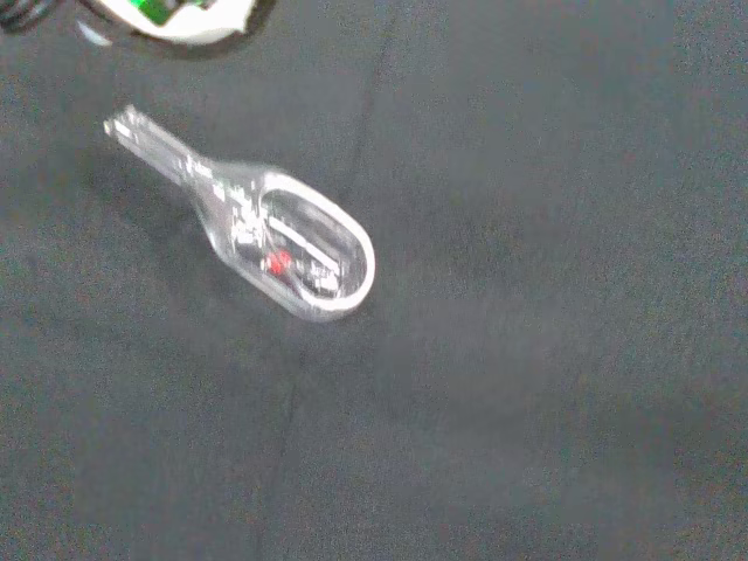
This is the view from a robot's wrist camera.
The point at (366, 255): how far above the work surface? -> Approx. 1.7 cm
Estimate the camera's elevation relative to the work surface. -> Approx. 21.4 cm
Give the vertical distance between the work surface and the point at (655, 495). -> Approx. 0.0 cm
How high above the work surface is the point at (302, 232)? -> Approx. 1.5 cm
